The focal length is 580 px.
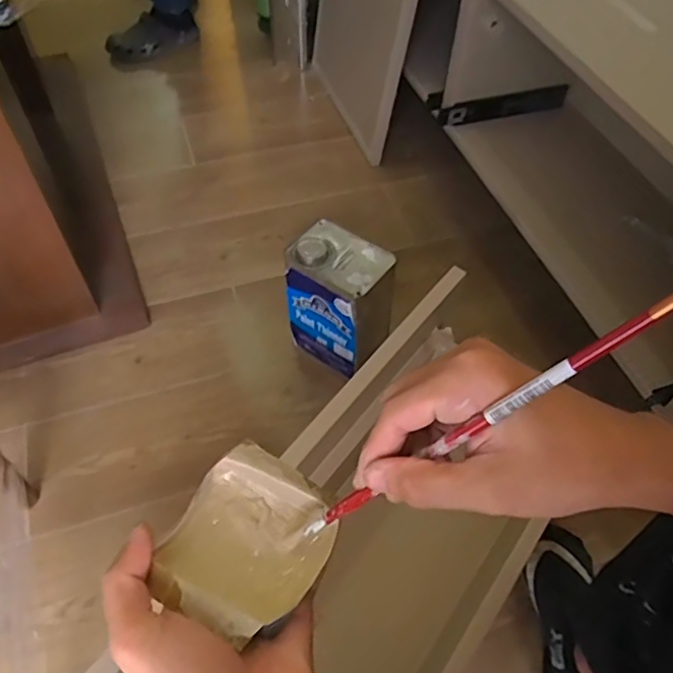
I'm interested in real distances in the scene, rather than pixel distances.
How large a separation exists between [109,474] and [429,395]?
2.616 ft

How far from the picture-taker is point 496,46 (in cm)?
102.9

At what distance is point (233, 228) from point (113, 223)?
0.841 feet

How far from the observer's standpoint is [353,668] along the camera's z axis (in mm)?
845

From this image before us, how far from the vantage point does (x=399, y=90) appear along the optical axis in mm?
1253

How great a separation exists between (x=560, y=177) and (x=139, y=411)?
88.8cm

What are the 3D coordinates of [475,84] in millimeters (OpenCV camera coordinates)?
(261, -473, 1095)

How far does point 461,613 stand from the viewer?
0.892 metres

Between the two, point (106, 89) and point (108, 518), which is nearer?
point (108, 518)

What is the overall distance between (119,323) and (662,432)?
0.960 metres

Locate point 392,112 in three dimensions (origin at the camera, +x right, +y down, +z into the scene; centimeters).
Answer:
(12.5, -49.5, 128.6)

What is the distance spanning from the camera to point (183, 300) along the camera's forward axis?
113.7 centimetres

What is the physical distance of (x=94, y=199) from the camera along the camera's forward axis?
4.318 feet

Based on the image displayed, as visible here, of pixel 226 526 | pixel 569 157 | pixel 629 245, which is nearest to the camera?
pixel 226 526

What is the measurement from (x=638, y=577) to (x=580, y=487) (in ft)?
1.348

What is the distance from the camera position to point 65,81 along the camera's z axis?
1561mm

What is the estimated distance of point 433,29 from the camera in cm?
113.3

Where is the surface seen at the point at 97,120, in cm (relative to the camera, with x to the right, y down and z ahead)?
(-61.1, -55.1, 148.6)

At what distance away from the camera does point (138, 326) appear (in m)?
1.075

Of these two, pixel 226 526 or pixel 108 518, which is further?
pixel 108 518

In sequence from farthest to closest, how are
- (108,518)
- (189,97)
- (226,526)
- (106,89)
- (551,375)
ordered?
(189,97) > (106,89) > (108,518) > (226,526) > (551,375)

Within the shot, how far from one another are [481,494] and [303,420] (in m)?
0.769

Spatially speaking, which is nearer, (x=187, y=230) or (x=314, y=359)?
(x=314, y=359)
